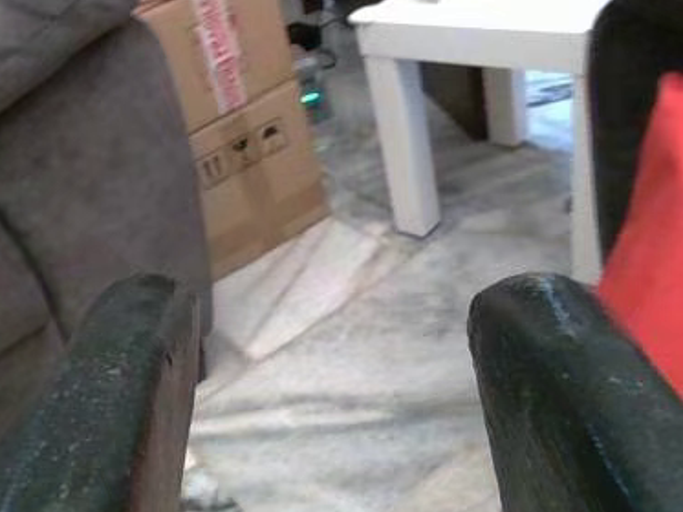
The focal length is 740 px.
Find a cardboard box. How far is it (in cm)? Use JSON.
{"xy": [259, 167], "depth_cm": 108.3}
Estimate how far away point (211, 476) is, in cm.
83.8
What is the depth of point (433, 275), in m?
1.014
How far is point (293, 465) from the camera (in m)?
0.822
